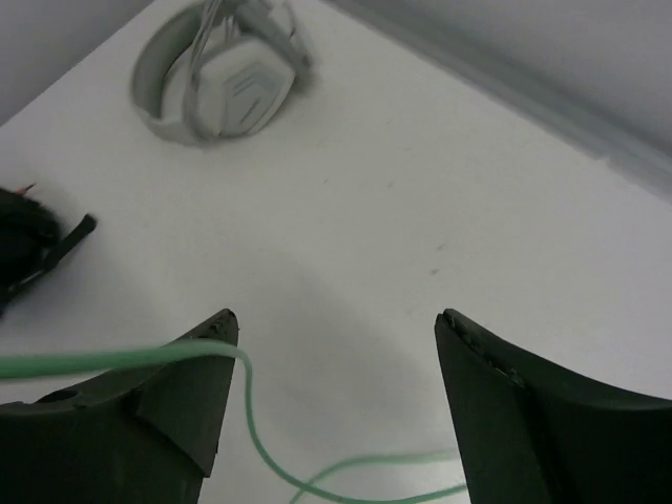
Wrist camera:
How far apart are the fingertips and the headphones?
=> Approximately 348 millimeters.
